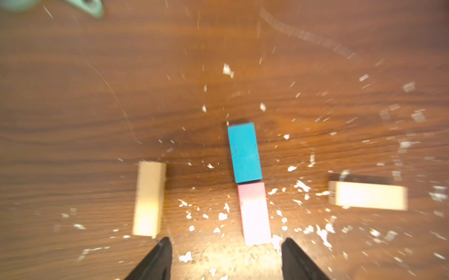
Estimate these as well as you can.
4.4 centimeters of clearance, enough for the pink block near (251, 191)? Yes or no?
Yes.
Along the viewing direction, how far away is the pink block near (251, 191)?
It's 169 millimeters away.
